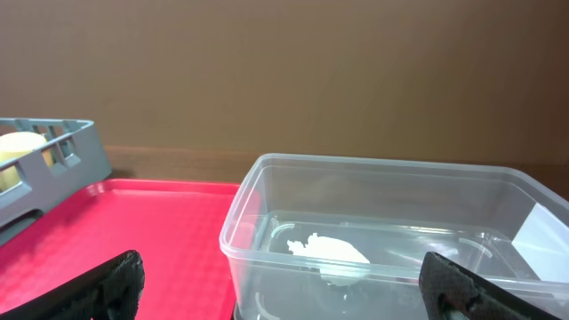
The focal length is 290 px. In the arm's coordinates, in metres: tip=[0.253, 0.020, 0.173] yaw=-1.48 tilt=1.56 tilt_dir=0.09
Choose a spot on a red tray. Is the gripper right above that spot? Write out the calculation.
Red tray: pixel (158, 218)
Spot straight below the gripper: below the picture
Gap right in the picture: about -0.180 m
Gap up in the picture: about 0.267 m
Picture right, in the arm's axes = (cos(yaw), sin(yaw)) = (cos(-1.48), sin(-1.48)) = (0.091, -0.996)
Picture up, in the arm's axes = (-sin(yaw), cos(yaw)) = (0.996, 0.091)
Move = gap right * picture right + gap up * picture up = -0.180 * (0.091, -0.996) + 0.267 * (0.996, 0.091) = (0.250, 0.204) m
Goal = tip + move = (0.253, 0.020) + (0.250, 0.204) = (0.503, 0.224) m
Length of the move = sqrt(0.250^2 + 0.204^2) = 0.323 m
Lined up (within 0.02 m)? 0.323 >= 0.02, so no
